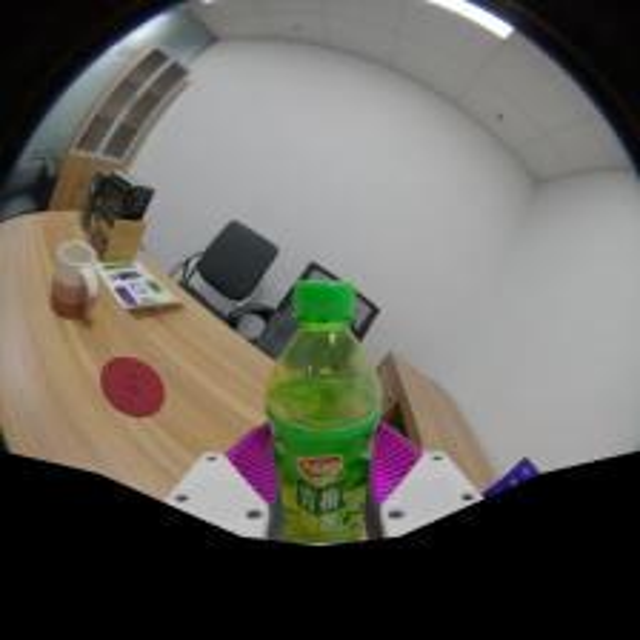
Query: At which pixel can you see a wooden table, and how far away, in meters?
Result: column 172, row 372, 0.284 m
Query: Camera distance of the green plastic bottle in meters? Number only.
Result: 0.091
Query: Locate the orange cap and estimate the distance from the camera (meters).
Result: no orange cap in view
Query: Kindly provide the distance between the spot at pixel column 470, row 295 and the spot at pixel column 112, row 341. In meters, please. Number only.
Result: 1.673
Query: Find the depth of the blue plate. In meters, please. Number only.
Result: not in frame
